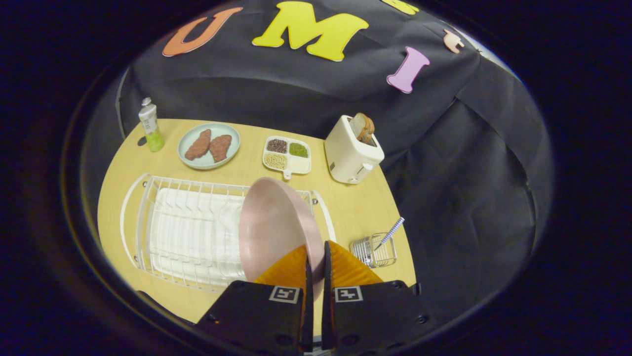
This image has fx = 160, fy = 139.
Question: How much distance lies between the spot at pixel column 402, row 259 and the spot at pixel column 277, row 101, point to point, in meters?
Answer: about 0.84 m

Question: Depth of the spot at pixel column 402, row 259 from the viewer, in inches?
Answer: about 18 in

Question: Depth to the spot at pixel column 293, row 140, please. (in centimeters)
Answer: about 59 cm

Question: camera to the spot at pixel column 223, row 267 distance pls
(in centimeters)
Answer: about 24 cm

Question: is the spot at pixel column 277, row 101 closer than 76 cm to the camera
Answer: yes

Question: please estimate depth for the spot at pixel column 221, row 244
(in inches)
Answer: about 11 in

